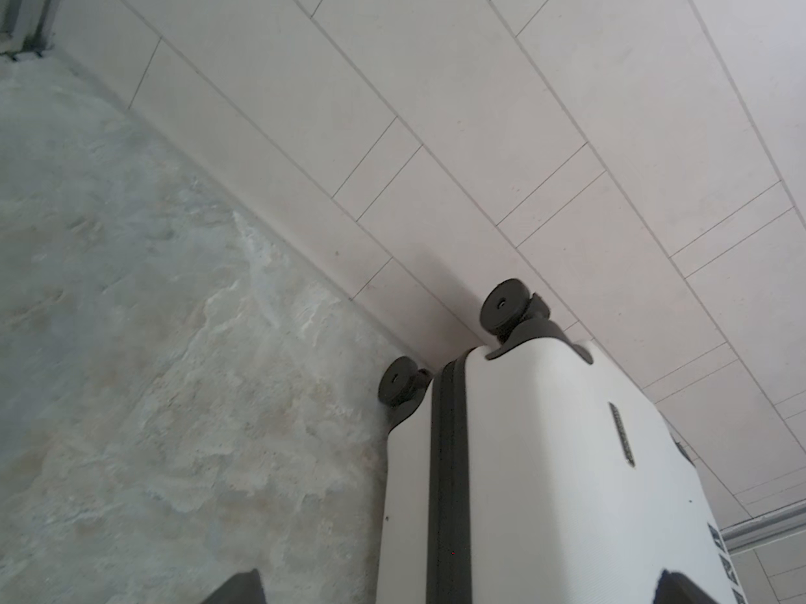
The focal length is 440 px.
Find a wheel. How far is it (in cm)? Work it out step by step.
Pixel: (397, 383)
Endpoints: (387, 405), (411, 359)
Size in the image = √((411 - 387)² + (405 - 359)²) = 52 px
Actual size ≈ 5.6 cm
Distance from the camera = focal length · actual size / size in the image = 440 · 5.6 / 52 = 47.4 cm
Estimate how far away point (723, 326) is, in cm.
61.1
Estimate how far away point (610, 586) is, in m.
0.236
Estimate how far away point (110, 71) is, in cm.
47.2
